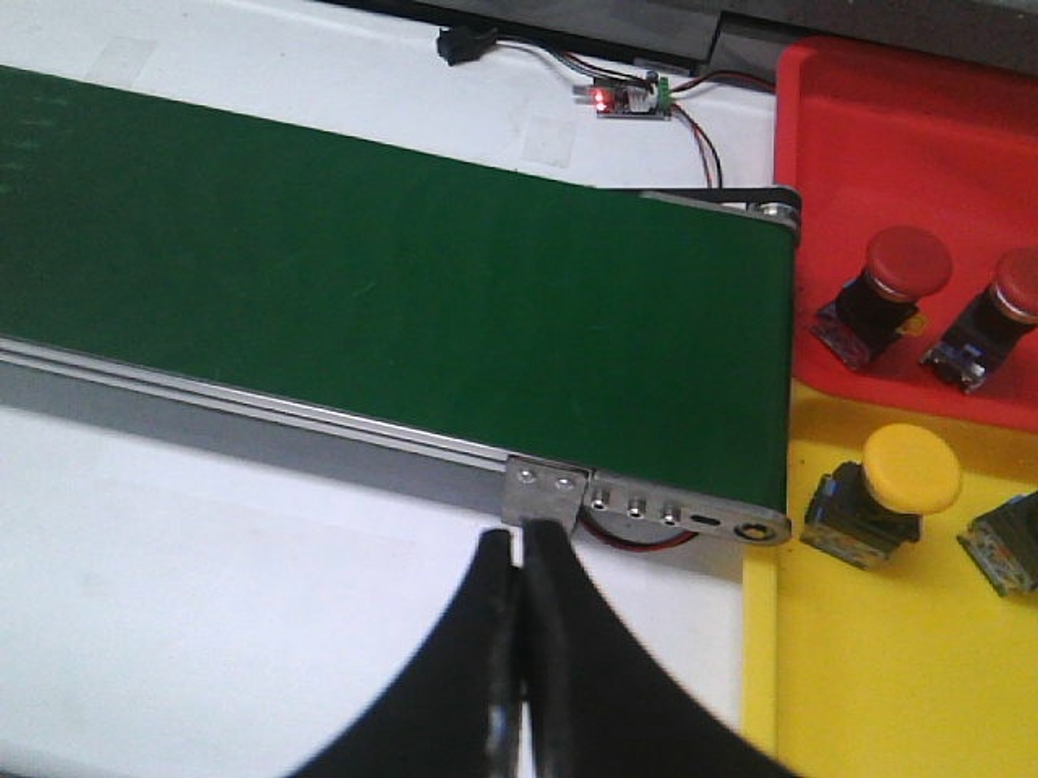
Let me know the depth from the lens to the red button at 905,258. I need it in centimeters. 36.2 cm.
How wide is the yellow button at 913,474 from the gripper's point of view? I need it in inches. 1.4 in.
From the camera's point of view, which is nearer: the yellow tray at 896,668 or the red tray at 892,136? The yellow tray.
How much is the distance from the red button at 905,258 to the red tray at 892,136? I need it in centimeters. 19.1 cm.
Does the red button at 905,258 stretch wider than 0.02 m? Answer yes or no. Yes.
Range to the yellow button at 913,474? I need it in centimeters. 31.0 cm.
